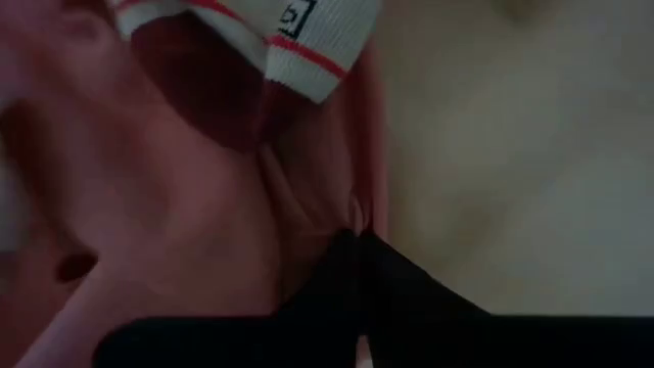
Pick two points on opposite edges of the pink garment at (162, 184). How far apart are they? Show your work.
True size ≈ 12.8 cm
Edge pixels: (25, 184), (384, 184)
Apparent size = 384 - 25 = 359 px
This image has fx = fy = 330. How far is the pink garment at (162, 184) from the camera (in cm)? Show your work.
Depth = focal length * true size / apparent size = 330 * 12.8 / 359 = 11.8 cm
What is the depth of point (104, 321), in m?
0.117
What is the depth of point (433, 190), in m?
0.108
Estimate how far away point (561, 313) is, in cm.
11.1
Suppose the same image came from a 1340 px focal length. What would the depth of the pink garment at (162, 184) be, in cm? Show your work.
Depth = focal length * true size / apparent size = 1340 * 12.8 / 359 = 47.8 cm
